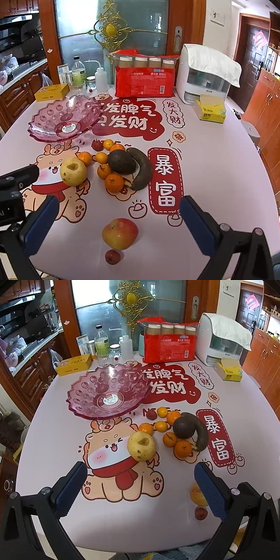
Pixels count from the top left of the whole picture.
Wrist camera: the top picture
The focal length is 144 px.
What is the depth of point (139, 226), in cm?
28.8
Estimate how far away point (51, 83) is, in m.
1.713
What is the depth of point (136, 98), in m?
0.637
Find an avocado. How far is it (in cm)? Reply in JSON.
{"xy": [121, 162], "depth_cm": 33.9}
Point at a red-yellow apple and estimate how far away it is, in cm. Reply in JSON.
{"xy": [120, 237], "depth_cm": 22.6}
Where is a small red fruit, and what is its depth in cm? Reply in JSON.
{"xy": [112, 256], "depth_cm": 22.7}
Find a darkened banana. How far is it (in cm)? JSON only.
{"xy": [142, 171], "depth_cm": 35.0}
